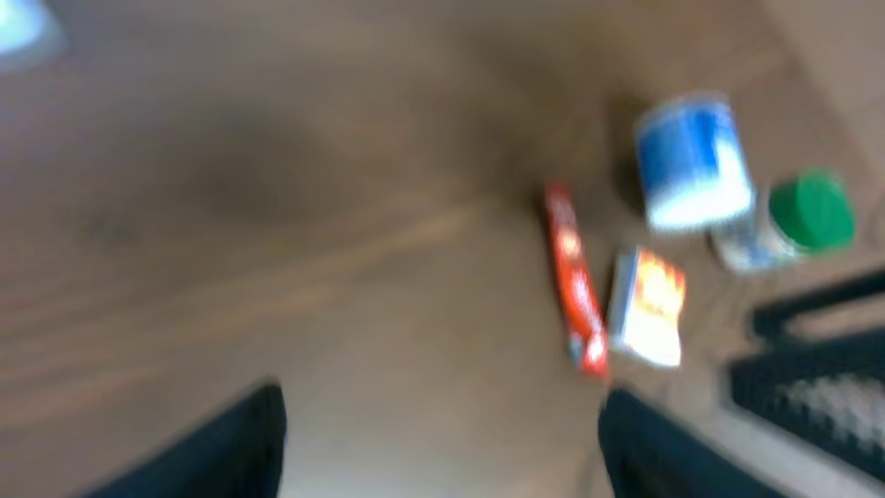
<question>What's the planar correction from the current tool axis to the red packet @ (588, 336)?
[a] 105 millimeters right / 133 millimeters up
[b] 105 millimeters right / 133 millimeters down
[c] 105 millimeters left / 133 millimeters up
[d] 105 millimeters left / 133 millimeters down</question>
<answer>b</answer>
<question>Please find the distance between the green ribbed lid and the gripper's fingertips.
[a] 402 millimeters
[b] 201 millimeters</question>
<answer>a</answer>
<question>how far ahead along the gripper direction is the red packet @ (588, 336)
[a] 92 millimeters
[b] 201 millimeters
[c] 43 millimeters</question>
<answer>b</answer>
